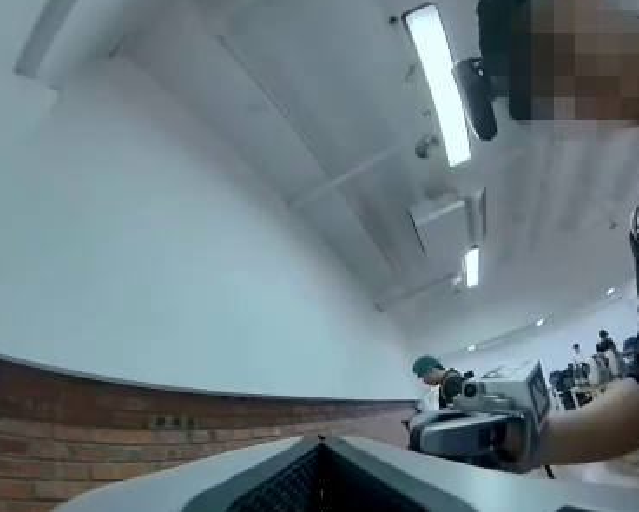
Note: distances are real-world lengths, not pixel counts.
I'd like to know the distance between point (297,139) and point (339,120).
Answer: 0.40 m
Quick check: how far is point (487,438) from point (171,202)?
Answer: 1.39 m
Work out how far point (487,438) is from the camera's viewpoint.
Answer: 0.18 m
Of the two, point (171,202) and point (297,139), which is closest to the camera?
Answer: Point (171,202)
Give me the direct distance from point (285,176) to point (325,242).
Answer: 0.92 m
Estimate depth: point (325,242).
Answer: 2.91 m
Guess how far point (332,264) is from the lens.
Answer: 2.87 m
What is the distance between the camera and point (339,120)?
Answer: 2.10 m
